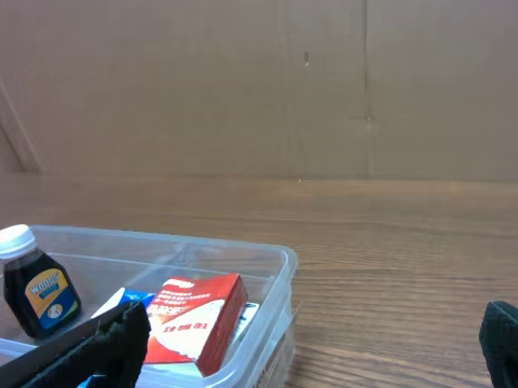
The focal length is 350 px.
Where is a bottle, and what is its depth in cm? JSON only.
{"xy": [40, 295], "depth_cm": 34.3}
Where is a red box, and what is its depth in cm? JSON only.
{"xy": [196, 306], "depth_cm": 27.1}
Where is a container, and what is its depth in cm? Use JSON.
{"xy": [112, 259], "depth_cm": 36.1}
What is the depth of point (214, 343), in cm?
24.5
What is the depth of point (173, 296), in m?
0.290
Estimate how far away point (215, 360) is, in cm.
24.4
